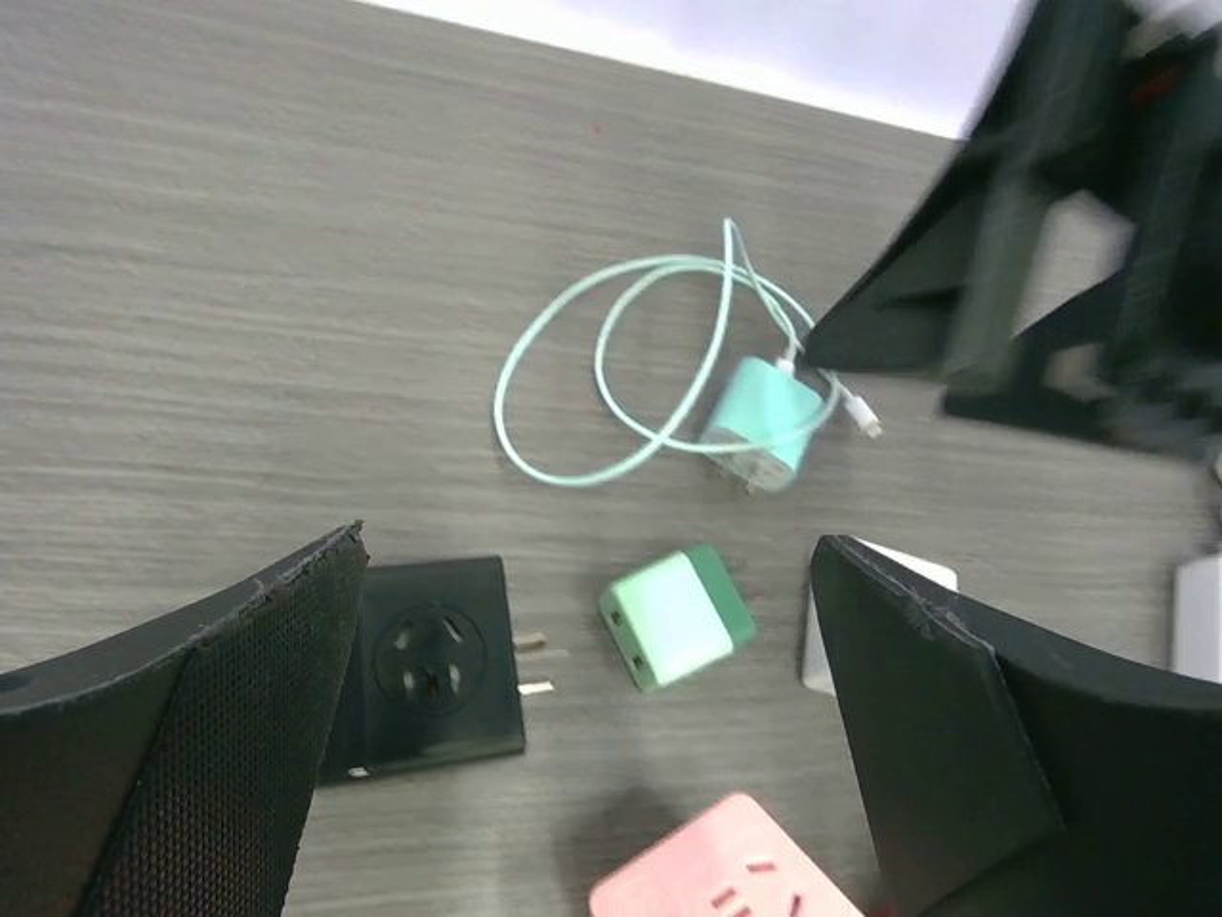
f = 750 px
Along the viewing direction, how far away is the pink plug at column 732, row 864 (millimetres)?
211

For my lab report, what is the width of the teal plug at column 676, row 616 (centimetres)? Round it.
5

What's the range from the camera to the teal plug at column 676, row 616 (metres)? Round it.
0.27

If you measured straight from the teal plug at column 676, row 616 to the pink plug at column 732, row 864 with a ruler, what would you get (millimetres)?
84

